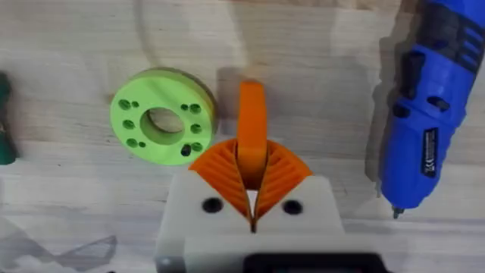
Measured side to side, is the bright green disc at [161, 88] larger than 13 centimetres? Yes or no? no
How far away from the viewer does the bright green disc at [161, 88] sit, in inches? Depth: 8.6 inches.
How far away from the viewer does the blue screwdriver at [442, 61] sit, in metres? It's about 0.188 metres away.
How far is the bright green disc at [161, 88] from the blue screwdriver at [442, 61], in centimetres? I get 20.3 centimetres.
